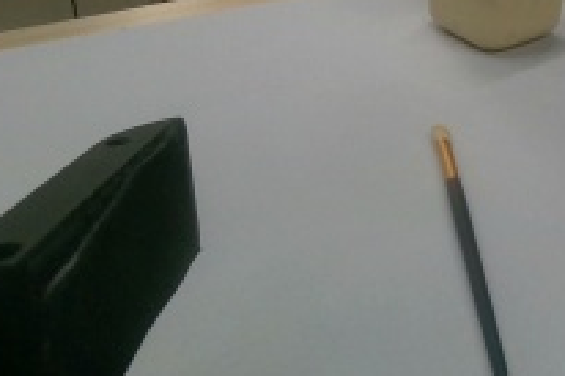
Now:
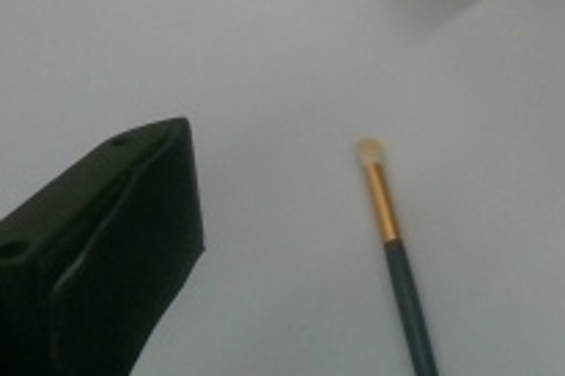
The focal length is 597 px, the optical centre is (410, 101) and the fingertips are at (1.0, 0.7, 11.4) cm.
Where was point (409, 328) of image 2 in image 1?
[465, 244]
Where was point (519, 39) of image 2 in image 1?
[562, 90]
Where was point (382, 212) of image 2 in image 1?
[447, 164]
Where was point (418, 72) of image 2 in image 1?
[481, 100]
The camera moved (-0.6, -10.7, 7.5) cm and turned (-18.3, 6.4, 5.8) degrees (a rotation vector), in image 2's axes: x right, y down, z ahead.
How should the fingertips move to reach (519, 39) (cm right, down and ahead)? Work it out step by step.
Match in image 1: (562, 90)
Lens distortion: small
With the camera's turn undone = (562, 90) rotated by (18.3, -6.4, -5.8) degrees = (488, -119)
Parallax in y = -119 - 39 = -158 px
Pixels from centre = -119 - 101 = -220 px
Depth = (focal length · move down - pixels from centre · move ahead) / parallax = (597 · (-10.7) - (-220) · 7.5) / (-158) = (-6387.9 - (-1650)) / (-158) = -4737.9 / (-158) = 30.0 cm
Right of the camera = (x - centre x) · depth / focal length = (519 - 410) · 30.0 / 597 = 5.5 cm
Down from the camera = (y - centre y) · depth / focal length = (39 - 101) · 30.0 / 597 = -3.1 cm
From the fingertips = (right, down, depth) - fingertips = (5.5, -3.1, 30.0) - (1.0, 0.7, 11.4) = (4.5, -3.8, 18.6) cm
Would the fingertips close on that exact spot? no
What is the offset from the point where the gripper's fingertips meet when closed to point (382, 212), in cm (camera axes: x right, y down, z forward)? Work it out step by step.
Match in image 1: (447, 164)
Lens distortion: small
With the camera's turn undone = (447, 164) rotated by (18.3, -6.4, -5.8) degrees = (376, -29)
Parallax in y = -29 - 212 = -241 px
Pixels from centre = -29 - 101 = -130 px
Depth = (focal length · move down - pixels from centre · move ahead) / parallax = (597 · (-10.7) - (-130) · 7.5) / (-241) = (-6387.9 - (-975)) / (-241) = -5412.9 / (-241) = 22.5 cm
Right of the camera = (x - centre x) · depth / focal length = (382 - 410) · 22.5 / 597 = -1.1 cm
Down from the camera = (y - centre y) · depth / focal length = (212 - 101) · 22.5 / 597 = 4.2 cm
From the fingertips = (right, down, depth) - fingertips = (-1.1, 4.2, 22.5) - (1.0, 0.7, 11.4) = (-2.1, 3.5, 11.1) cm
Would the fingertips close on that exact spot? no
